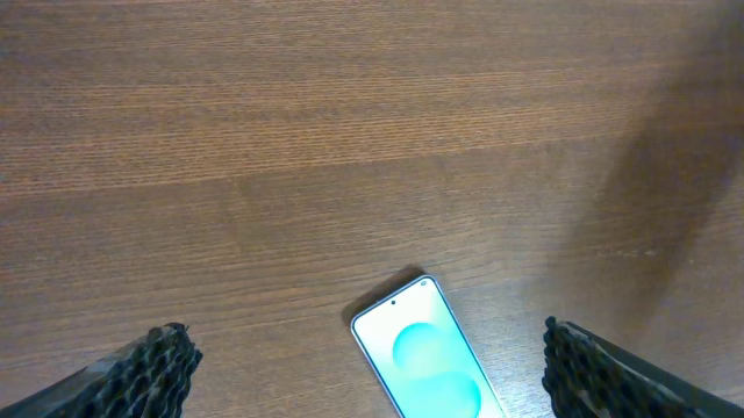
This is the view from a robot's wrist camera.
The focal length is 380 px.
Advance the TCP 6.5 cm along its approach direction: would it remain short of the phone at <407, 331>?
yes
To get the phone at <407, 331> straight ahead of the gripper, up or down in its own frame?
The gripper should go down.
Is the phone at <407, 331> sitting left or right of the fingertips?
Right for the phone at <407, 331>.
